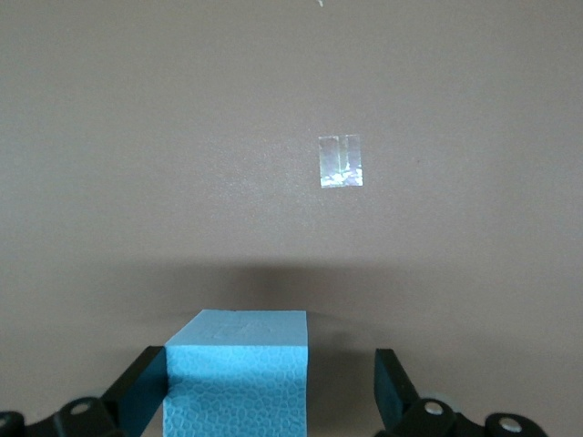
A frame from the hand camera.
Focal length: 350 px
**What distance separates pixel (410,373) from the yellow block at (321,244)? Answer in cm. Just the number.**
not visible

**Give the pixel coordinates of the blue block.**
(239,373)

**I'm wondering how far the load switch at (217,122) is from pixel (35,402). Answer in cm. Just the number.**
not in this picture

